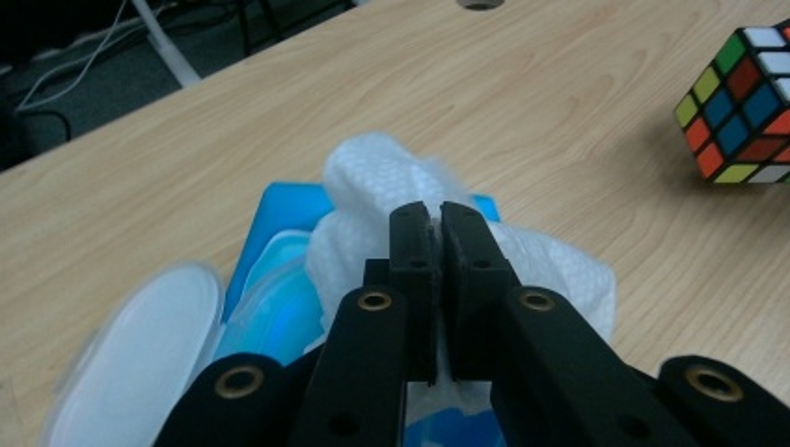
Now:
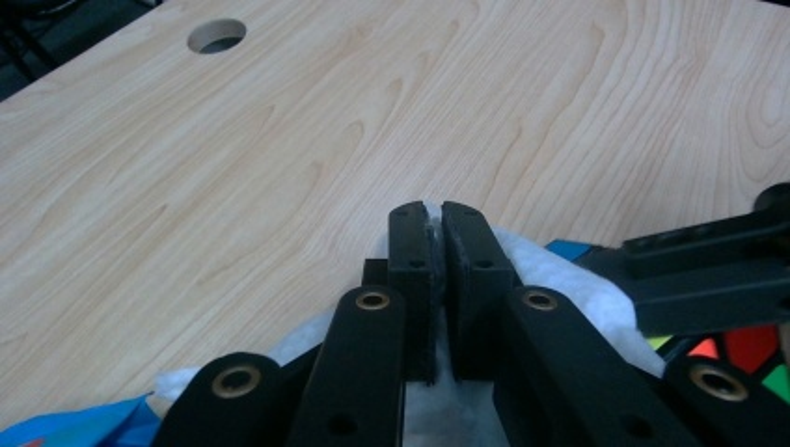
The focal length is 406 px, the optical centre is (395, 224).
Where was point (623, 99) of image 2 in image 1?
out of view
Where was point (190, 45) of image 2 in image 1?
[459, 2]
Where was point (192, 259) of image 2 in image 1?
[478, 143]
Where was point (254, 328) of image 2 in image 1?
[530, 193]
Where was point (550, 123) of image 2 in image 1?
out of view
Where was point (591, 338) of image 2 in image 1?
on the gripper
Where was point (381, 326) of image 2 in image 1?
on the gripper
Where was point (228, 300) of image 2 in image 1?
[508, 173]
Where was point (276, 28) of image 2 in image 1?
out of view
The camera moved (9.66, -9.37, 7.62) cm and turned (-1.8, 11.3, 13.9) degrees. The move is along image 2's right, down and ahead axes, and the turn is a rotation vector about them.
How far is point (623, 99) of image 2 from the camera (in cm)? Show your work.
Match in image 1: out of view, so can't triangulate
Estimated depth: about 26.8 cm
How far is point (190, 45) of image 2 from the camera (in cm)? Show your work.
Match in image 1: (459, 2)
Lens distortion: small
Without the rotation = (459, 2) rotated by (1.8, -11.3, -13.9) degrees = (322, -14)
Disparity in x = 322 - 190 = 132 px
Pixels from centre = 322 - 395 = -73 px
Depth = (focal length * move right - pixels from centre * move ahead) / disparity = (406 * 9.66 - (-73) * 7.62) / 132 = (3921.96 - (-556.26)) / 132 = 4478.22 / 132 = 33.9 cm
